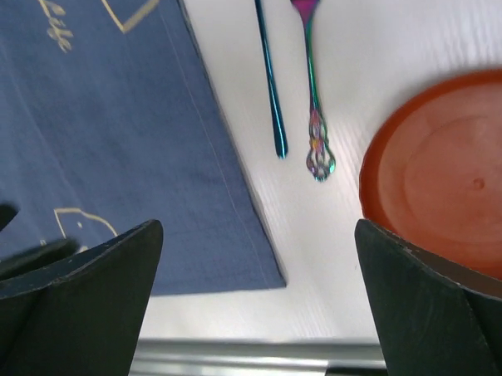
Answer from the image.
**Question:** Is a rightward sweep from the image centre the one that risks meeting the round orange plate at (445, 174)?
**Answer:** Yes

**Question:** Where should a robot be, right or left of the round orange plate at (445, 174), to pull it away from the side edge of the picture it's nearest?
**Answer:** Left

